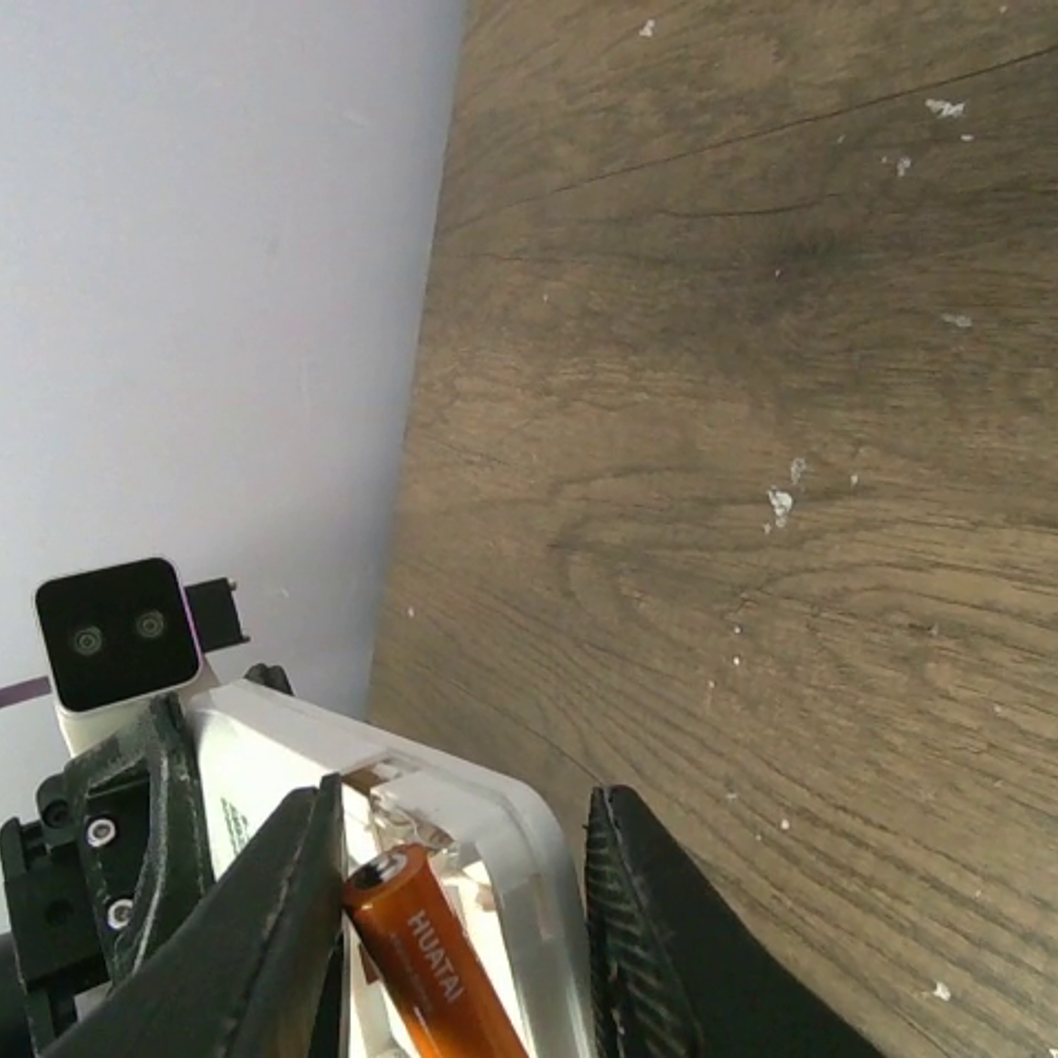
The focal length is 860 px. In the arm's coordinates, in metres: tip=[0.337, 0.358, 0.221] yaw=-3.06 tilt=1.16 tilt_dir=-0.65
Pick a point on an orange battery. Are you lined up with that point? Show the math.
Orange battery: pixel (417, 946)
Going straight down, the gripper lands at: (503, 839)
Gap right in the picture ≈ 0.007 m (measured in the arm's xy plane; from this camera angle, the point appears left of the landing spot)
Gap up in the picture ≈ -0.008 m
Picture right, in the arm's axes = (cos(yaw), sin(yaw)) = (cos(-3.06), sin(-3.06)) = (-0.997, -0.082)
Picture up, in the arm's axes = (-sin(yaw), cos(yaw)) = (0.082, -0.997)
Move = gap right × picture right + gap up × picture up = 0.007 × (-0.997, -0.082) + (-0.008) × (0.082, -0.997) = (-0.008, 0.007) m
New position = tip + move = (0.337, 0.358) + (-0.008, 0.007) = (0.329, 0.365) m
Distance to move = √((-0.008)² + 0.007²) = 0.011 m
Lined up (within 0.02 m)? 0.011 < 0.02, so yes
